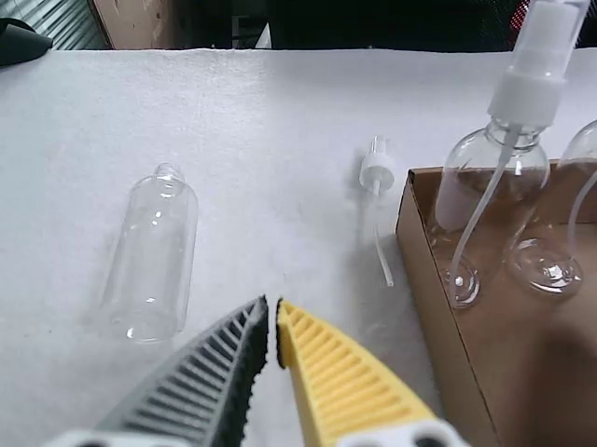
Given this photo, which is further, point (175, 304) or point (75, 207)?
point (75, 207)

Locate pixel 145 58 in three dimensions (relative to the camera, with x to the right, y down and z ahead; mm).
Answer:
(-158, -171, 433)

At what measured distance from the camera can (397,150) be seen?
0.322 meters

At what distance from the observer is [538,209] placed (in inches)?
10.03

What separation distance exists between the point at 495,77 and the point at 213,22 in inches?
54.77

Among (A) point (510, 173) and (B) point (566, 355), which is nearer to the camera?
(A) point (510, 173)

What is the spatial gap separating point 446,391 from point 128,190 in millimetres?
239

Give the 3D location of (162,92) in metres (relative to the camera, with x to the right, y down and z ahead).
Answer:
(-0.125, -0.121, 0.386)

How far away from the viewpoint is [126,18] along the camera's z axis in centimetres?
104.2

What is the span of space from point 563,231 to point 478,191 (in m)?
0.125

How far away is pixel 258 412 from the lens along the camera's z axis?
0.195 m

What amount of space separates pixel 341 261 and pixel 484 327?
0.084 metres

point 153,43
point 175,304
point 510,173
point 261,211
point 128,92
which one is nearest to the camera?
point 510,173

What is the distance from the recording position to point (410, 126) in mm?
343

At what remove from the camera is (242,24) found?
154.3cm

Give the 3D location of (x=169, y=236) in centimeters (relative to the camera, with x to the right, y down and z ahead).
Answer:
(-8.3, 0.7, 26.8)

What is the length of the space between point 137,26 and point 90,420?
1125 mm

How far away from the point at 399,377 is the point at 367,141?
18.9 cm

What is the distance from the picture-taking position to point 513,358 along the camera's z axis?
0.689ft

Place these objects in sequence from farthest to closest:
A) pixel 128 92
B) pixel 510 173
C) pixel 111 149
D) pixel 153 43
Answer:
pixel 153 43, pixel 128 92, pixel 111 149, pixel 510 173

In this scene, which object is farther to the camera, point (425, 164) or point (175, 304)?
point (425, 164)

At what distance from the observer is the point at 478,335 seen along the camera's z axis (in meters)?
0.219

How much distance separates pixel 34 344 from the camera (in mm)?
219
